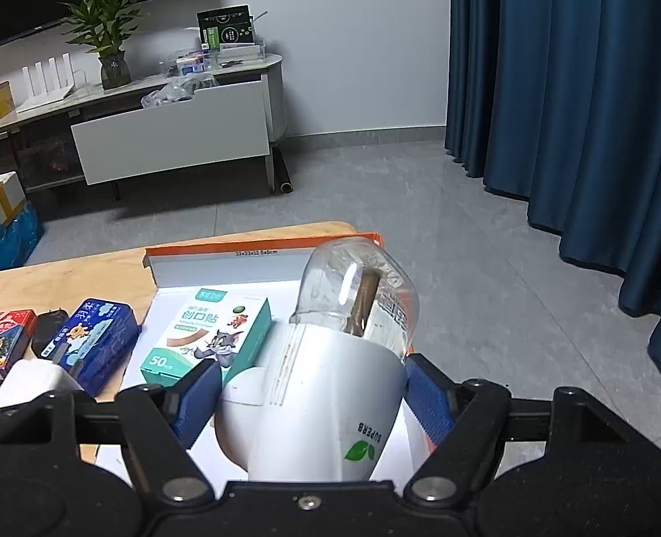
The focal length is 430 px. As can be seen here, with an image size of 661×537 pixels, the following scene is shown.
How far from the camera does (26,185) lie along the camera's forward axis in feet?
4.016

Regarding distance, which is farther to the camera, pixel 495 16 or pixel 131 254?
pixel 495 16

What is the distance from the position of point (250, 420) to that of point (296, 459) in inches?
0.75

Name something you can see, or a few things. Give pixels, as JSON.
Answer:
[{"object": "clear bottle", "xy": [324, 377]}, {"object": "charger", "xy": [32, 386]}]

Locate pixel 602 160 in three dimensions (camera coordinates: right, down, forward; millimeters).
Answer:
(673, -263, 873)

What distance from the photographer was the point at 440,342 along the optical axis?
2.861 ft

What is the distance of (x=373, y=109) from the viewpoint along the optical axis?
1694 millimetres

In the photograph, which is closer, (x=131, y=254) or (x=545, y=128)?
(x=131, y=254)

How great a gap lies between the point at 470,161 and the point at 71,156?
1446 mm

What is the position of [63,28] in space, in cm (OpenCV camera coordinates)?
(-100.8, -91.9, 120.5)

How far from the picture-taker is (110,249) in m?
1.206

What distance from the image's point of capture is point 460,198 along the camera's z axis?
4.576 ft

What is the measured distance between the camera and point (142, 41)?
1.358m

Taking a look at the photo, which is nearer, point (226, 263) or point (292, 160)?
point (226, 263)

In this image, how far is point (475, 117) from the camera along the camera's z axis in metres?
1.392

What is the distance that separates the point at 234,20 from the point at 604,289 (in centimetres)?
145.3

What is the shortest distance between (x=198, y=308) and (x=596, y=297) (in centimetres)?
100.0

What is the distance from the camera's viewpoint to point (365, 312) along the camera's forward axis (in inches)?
4.86
